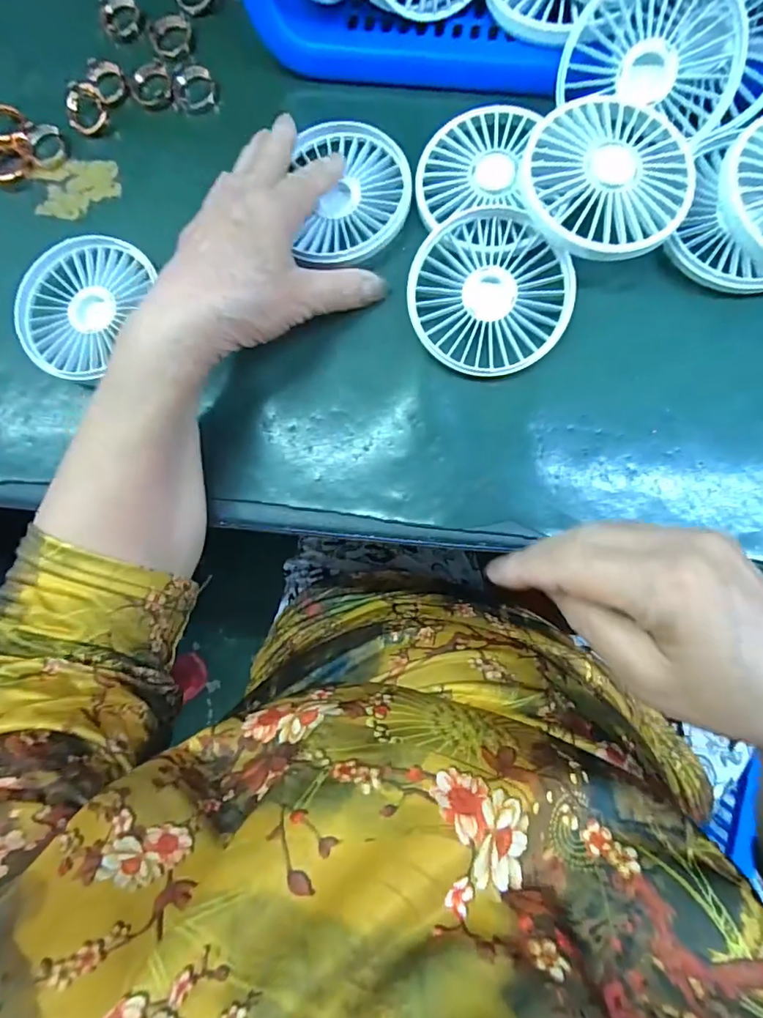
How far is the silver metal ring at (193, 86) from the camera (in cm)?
33.0
